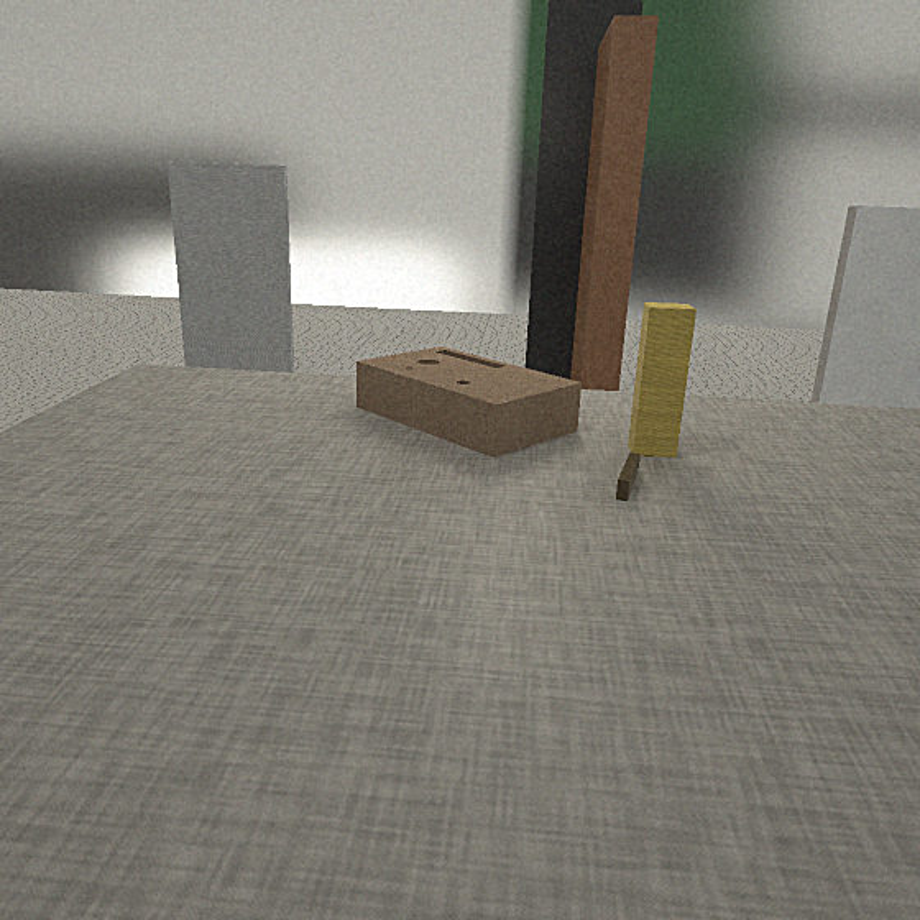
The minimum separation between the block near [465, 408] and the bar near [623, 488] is 0.104 m.
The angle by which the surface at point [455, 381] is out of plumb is 89°.
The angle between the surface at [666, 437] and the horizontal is 90°.
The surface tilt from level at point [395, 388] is 90°.
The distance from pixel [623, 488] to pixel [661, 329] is 0.168 m.
